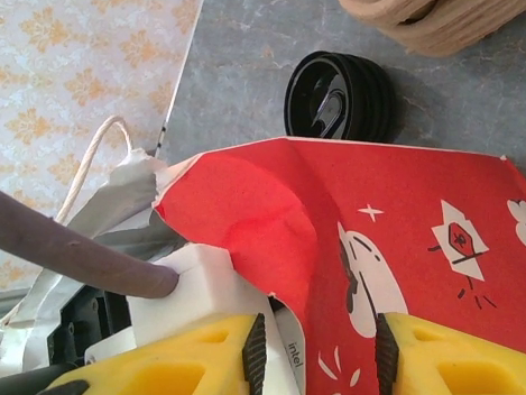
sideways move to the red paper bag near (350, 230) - right by 10 millimetres
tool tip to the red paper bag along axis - 52 millimetres
